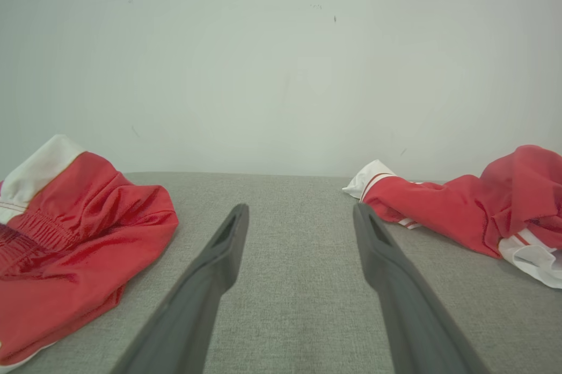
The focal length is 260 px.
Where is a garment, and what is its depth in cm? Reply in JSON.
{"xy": [525, 213], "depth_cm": 23.9}
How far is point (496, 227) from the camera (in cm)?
27.0
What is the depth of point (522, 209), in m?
0.242
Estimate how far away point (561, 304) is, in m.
0.222
